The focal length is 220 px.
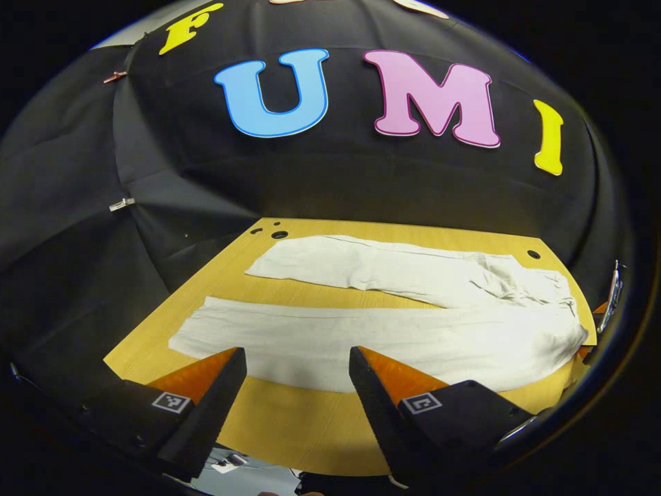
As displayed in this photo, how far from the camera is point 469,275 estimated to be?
43.2 centimetres

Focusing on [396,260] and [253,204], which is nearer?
[396,260]

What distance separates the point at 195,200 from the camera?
0.70 meters

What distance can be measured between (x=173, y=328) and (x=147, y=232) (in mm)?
559

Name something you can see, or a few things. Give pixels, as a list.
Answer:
- table [299, 427]

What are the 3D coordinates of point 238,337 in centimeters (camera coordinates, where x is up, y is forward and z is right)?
(-17.5, 32.2, -15.2)

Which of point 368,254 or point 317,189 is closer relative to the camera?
point 368,254

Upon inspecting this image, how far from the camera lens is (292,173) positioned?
0.61 meters

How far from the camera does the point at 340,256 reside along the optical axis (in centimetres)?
54.5

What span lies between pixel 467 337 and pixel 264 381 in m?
0.33

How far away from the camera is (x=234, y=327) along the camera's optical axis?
34.2cm

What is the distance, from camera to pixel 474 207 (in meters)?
0.56

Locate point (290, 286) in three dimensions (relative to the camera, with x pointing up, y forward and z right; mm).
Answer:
(-94, 453, -83)

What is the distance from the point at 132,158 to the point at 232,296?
70.0cm

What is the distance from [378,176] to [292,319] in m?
0.47

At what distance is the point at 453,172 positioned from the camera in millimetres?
500

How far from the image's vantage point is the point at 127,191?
520 millimetres

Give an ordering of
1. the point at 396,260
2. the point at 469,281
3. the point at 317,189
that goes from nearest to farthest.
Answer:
the point at 469,281 < the point at 396,260 < the point at 317,189
